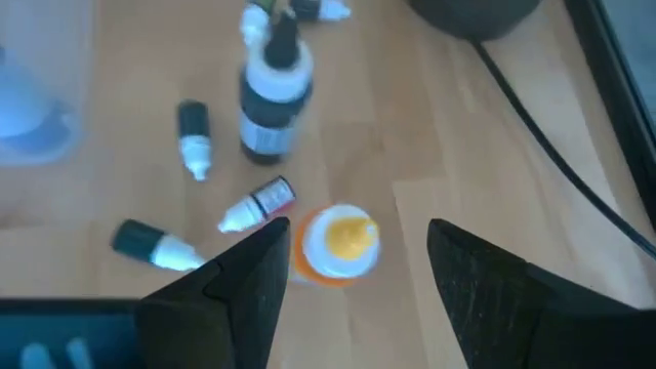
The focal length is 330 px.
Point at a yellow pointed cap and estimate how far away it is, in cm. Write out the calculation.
Pixel: (352, 232)
Edges: (326, 239), (377, 239)
Apparent size = 377 - 326 = 51 px
Real size: about 1.8 cm
Distance = focal length * real size / apparent size = 330 * 1.8 / 51 = 11.6 cm
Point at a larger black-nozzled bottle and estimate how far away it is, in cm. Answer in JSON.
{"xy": [277, 73], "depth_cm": 13.7}
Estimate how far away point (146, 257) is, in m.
0.18
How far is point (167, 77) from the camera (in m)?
0.22
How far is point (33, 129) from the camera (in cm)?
17.0
